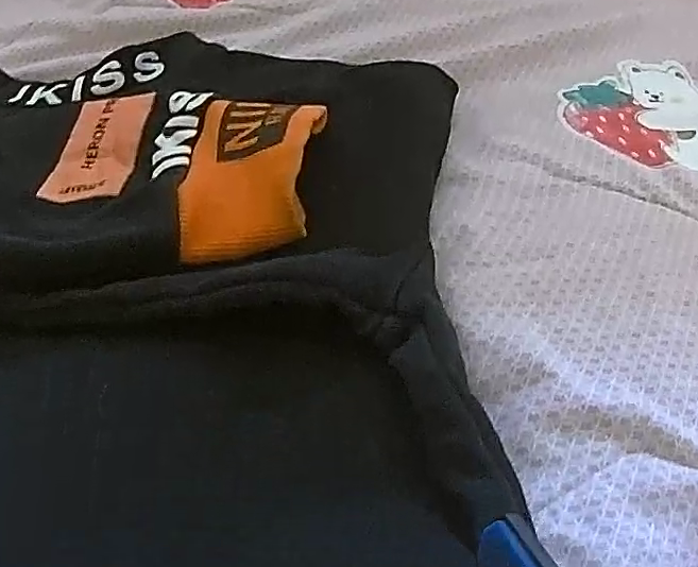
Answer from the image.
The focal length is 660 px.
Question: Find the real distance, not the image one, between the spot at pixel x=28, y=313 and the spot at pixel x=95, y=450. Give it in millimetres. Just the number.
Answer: 70

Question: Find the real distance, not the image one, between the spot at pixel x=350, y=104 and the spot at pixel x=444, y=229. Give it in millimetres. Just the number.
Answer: 81

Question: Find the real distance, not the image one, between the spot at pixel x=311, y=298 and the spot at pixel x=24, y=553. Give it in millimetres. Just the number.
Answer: 114

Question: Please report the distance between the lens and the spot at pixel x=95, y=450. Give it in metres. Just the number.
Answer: 0.175

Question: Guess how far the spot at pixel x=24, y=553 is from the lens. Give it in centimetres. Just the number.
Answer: 14.8

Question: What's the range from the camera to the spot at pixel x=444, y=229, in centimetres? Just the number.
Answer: 24.6

